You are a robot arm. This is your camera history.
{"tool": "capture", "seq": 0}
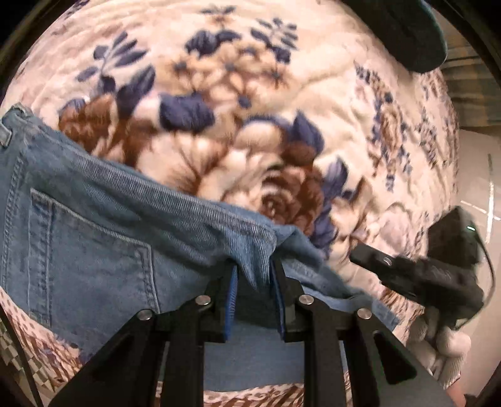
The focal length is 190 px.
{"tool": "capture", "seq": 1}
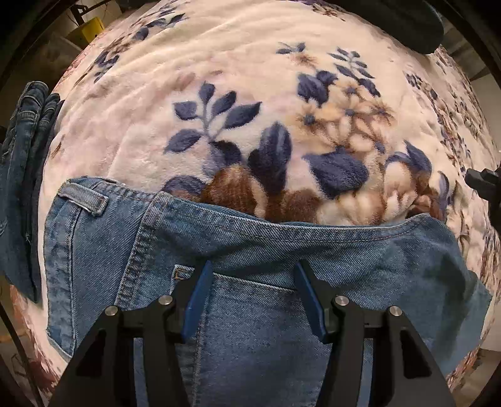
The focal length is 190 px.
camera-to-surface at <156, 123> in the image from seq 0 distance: 0.12 meters
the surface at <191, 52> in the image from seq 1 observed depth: 0.13 meters
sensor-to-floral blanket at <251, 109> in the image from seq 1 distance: 0.13 meters
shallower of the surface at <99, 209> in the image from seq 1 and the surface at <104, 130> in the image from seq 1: The surface at <99, 209> in the image from seq 1
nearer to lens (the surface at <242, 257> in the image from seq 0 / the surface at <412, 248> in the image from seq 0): The surface at <242, 257> in the image from seq 0
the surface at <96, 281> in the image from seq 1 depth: 0.09 meters
